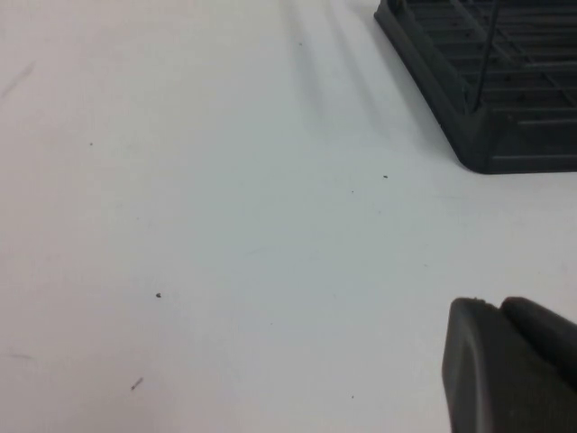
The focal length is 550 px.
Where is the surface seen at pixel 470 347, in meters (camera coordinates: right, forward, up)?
(0.033, 0.101, -0.023)

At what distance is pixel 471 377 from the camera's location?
100 mm

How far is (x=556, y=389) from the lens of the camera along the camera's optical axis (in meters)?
0.077

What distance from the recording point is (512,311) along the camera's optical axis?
107 millimetres

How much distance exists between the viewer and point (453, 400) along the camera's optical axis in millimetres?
112

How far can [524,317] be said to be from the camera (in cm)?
10.4

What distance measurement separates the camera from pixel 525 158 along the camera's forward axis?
0.353 meters

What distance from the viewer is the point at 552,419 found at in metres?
0.068

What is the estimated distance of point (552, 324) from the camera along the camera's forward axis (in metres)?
0.100

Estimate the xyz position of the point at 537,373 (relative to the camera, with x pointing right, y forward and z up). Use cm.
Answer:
(3.6, 8.1, -2.2)

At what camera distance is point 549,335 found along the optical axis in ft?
0.316

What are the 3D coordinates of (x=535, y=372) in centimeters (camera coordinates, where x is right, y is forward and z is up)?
(3.6, 8.2, -2.2)
